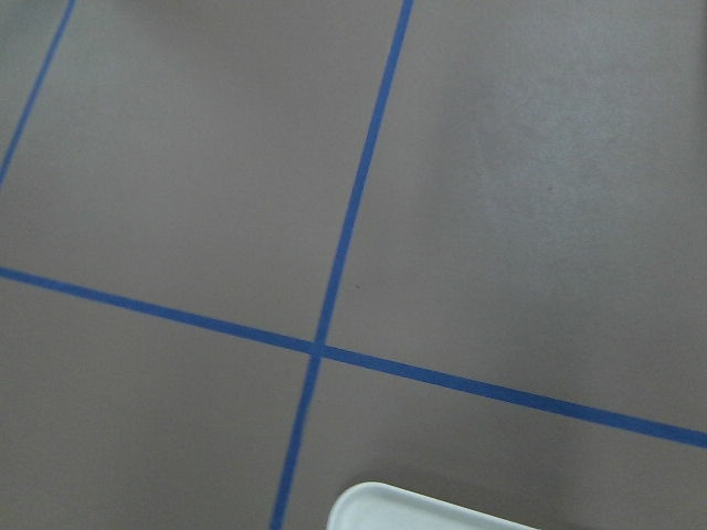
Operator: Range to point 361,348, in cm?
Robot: Somewhere near 40.7 cm.
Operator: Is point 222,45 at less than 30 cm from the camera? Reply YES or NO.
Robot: NO.
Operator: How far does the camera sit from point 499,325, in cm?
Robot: Its depth is about 38.7 cm.
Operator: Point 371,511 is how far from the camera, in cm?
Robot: The camera is 36.8 cm from point 371,511.
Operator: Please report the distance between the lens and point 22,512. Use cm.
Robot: 43.5 cm or so.
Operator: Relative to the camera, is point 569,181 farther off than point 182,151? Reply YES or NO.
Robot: NO.
